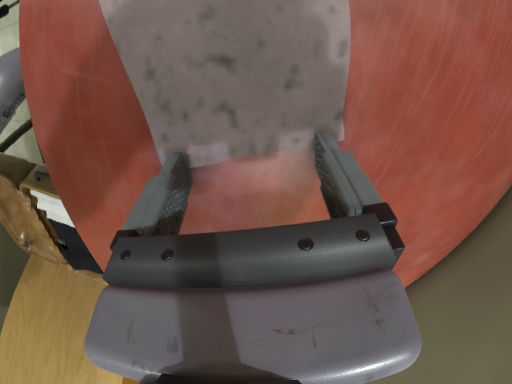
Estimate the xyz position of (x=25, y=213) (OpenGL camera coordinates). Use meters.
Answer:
(-1.001, -0.093, -0.579)

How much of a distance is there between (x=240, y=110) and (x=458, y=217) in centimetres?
31.5

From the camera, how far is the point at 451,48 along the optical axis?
0.087m

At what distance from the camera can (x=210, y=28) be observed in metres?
0.094

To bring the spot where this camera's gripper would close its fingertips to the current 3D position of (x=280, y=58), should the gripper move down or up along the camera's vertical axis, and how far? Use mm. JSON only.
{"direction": "up", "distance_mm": 51}

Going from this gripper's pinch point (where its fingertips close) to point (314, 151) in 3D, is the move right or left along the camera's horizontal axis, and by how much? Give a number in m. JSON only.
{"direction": "right", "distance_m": 0.046}

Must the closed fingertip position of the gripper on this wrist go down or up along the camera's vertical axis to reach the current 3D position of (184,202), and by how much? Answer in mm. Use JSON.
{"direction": "down", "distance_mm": 30}

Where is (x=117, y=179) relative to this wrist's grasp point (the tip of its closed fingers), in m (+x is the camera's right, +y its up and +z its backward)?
(-0.114, -0.013, -0.012)

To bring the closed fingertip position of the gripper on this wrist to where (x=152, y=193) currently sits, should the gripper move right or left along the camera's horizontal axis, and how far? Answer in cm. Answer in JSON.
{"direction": "left", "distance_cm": 5.1}

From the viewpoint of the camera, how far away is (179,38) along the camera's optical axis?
0.096 metres

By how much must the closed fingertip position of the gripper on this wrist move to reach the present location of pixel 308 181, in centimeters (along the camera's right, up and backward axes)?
(4.5, -1.5, -1.8)

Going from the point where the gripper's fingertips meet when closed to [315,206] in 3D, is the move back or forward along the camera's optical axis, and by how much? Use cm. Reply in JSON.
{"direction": "forward", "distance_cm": 3.7}

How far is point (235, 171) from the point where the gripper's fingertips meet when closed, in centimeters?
1.7

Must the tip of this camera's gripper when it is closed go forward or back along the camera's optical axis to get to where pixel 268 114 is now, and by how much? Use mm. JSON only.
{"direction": "back", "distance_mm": 21}

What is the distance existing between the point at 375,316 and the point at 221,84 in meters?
0.129

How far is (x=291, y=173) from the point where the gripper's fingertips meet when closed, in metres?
0.035

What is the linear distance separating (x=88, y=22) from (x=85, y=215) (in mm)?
197

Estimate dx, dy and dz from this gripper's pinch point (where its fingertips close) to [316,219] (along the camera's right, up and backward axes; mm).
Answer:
(61, -49, -49)

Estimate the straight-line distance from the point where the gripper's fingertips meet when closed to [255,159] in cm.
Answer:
0.5

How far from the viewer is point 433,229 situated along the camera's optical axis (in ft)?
0.746
